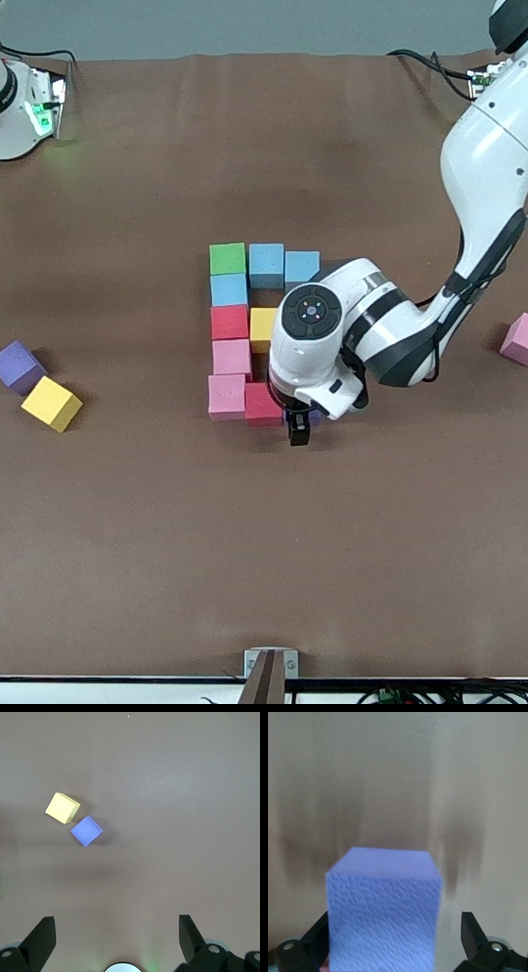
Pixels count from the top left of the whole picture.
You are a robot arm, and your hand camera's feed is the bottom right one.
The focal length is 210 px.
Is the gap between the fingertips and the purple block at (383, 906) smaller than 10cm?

yep

